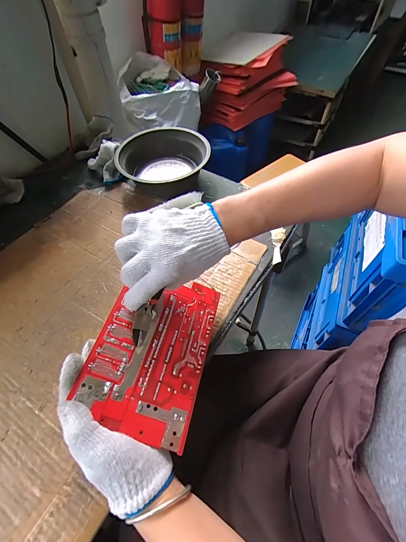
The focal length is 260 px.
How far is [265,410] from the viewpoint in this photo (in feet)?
1.315

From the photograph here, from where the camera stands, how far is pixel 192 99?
0.964m

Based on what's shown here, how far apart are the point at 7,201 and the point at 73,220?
0.513 feet

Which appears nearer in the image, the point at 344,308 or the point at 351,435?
the point at 351,435

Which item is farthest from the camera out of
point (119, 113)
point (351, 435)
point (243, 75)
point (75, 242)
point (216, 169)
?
point (216, 169)

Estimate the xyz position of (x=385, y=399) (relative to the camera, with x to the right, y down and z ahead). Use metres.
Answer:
(0.141, 0.099, 0.198)

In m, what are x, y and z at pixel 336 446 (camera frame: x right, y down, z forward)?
(0.110, 0.145, 0.212)

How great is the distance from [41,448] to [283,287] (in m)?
1.165

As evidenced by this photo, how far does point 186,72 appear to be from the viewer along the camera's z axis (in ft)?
3.807

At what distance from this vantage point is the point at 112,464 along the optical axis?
225 millimetres

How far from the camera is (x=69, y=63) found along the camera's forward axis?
546mm

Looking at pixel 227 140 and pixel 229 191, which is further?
pixel 227 140

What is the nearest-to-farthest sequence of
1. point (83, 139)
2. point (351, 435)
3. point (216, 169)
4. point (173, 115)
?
point (351, 435), point (83, 139), point (173, 115), point (216, 169)

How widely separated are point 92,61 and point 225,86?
2.728ft

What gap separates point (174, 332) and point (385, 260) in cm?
34.9

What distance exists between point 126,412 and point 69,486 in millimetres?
107

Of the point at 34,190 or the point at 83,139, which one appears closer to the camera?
the point at 34,190

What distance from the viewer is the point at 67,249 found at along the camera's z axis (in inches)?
18.27

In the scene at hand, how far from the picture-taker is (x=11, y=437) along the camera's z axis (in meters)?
0.302

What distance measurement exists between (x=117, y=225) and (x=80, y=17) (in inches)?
21.88

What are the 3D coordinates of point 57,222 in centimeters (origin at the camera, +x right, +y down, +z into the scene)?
(-28.3, -9.5, 50.3)

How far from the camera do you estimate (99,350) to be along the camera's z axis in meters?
0.285

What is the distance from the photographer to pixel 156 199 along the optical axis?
0.531 meters
